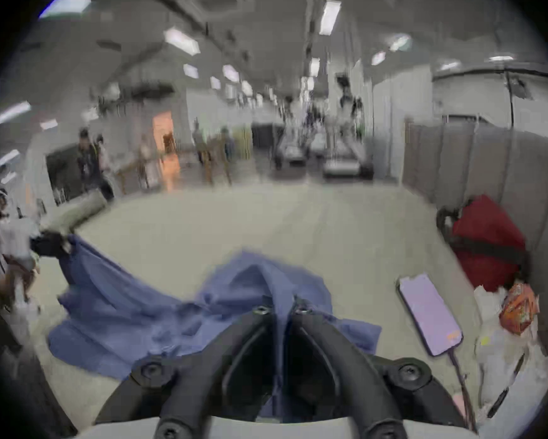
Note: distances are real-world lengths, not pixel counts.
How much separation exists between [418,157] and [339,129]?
168.4 cm

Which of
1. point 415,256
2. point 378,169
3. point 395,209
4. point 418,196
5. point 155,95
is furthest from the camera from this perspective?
point 155,95

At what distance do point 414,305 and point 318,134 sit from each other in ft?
15.880

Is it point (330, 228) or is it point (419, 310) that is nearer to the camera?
point (419, 310)

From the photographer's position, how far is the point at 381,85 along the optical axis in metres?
2.242

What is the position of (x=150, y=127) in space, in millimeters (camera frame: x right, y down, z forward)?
(-5448, -4061, 5993)

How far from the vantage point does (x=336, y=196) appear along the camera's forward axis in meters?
0.715

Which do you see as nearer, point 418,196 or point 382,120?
point 418,196

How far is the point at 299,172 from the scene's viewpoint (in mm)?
3467

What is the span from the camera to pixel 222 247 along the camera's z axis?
44.8 centimetres

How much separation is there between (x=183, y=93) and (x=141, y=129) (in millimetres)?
2394

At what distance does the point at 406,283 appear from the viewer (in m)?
0.258

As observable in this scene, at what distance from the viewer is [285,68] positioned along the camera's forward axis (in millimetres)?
6157

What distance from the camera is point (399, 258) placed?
329mm

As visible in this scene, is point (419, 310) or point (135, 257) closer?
point (419, 310)

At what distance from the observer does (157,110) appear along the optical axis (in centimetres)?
560.2

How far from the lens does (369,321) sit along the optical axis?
0.220 metres

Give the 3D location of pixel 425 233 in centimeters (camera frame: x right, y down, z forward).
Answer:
(43.2, 3.8, 38.6)

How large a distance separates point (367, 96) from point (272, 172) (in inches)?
111.28

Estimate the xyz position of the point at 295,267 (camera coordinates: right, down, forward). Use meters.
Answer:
(0.044, 0.097, 0.355)

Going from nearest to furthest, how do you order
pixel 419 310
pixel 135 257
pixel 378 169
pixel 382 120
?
1. pixel 419 310
2. pixel 135 257
3. pixel 382 120
4. pixel 378 169

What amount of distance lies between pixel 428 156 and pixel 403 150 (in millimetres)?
239

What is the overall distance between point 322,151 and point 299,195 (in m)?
4.153
